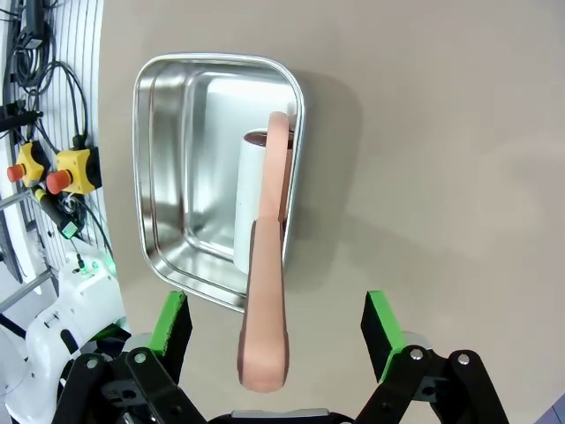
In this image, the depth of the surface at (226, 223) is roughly 28.9 centimetres.
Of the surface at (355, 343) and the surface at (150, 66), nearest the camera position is the surface at (150, 66).
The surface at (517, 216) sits 19.6 centimetres from the camera.
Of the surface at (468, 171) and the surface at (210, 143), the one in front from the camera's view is the surface at (468, 171).
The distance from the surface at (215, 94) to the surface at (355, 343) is 26.1 centimetres.
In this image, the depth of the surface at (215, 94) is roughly 24.3 centimetres.
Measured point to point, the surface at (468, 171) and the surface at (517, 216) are 5.6 centimetres apart.
